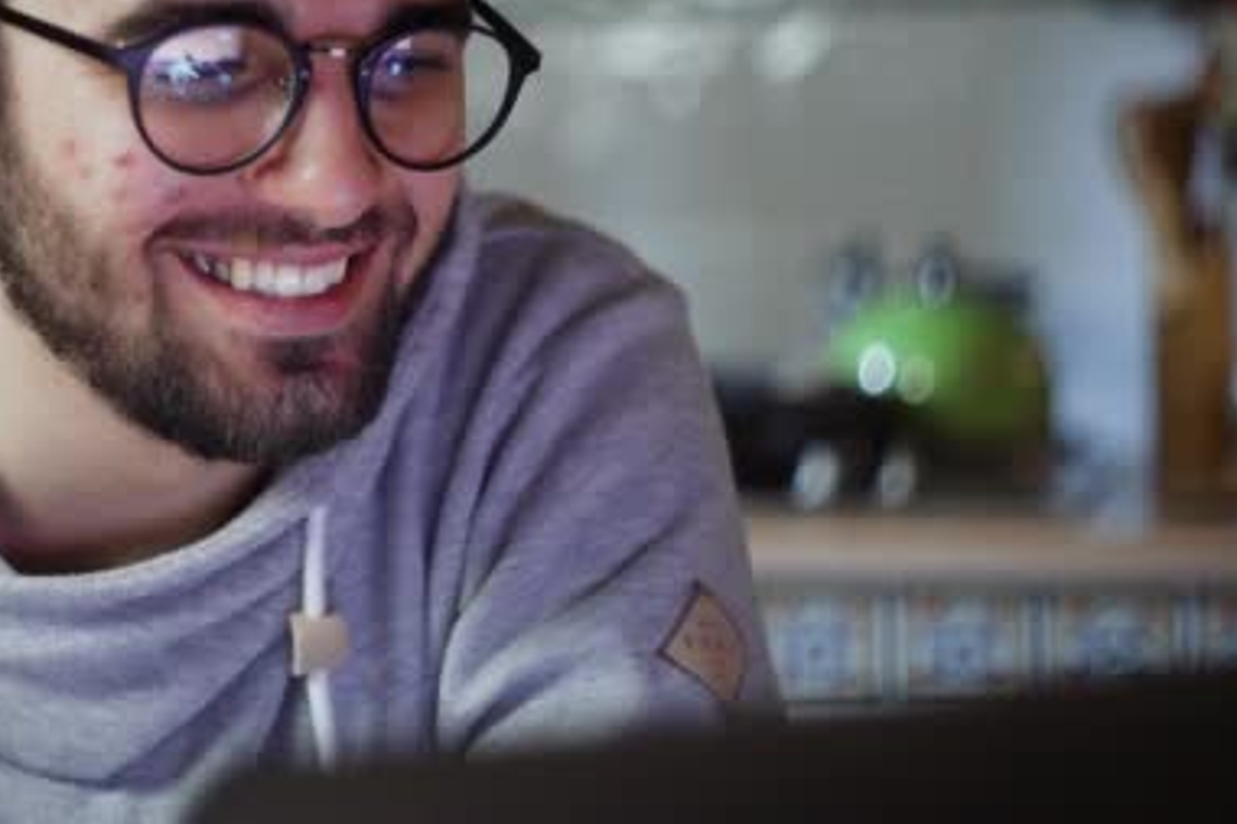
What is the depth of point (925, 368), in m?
2.445
